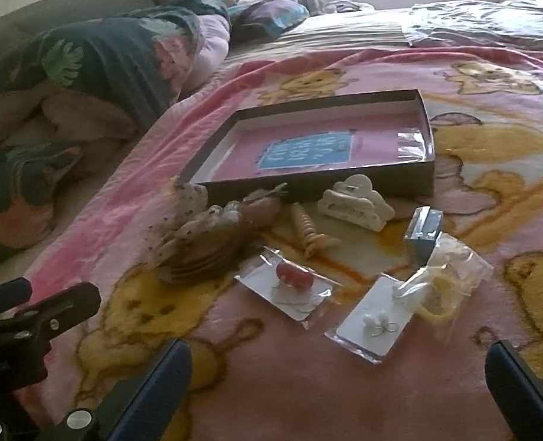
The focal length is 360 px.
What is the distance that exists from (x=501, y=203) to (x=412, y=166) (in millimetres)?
99

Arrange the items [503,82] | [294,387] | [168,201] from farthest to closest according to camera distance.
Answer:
1. [503,82]
2. [168,201]
3. [294,387]

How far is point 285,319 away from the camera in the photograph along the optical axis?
0.872 ft

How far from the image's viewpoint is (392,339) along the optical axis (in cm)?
21.8

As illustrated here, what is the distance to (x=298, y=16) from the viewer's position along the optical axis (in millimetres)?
1555

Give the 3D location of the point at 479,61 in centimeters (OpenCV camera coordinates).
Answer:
(44.0, -36.4, 64.9)

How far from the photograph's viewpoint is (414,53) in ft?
2.382

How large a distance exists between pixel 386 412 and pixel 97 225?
1.533 feet

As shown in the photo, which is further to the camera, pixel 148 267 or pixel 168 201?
pixel 168 201

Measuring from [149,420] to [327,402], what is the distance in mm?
158

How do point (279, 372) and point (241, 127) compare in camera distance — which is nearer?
point (279, 372)

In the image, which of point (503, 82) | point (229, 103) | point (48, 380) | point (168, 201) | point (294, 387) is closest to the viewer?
point (294, 387)

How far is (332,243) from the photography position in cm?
31.9

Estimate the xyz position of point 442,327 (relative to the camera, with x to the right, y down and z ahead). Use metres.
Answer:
(0.115, 0.074, 0.221)

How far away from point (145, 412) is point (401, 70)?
758 millimetres

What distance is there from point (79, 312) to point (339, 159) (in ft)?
1.173

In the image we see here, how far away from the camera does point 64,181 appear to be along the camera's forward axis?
691 mm

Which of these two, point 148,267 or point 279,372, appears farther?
point 148,267

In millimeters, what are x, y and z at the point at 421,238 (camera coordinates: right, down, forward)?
(114, 13, 261)

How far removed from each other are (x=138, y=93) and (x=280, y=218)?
474 millimetres

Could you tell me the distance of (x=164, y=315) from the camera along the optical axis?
31.1 cm

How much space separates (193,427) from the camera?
23.3cm

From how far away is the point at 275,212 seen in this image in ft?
1.199
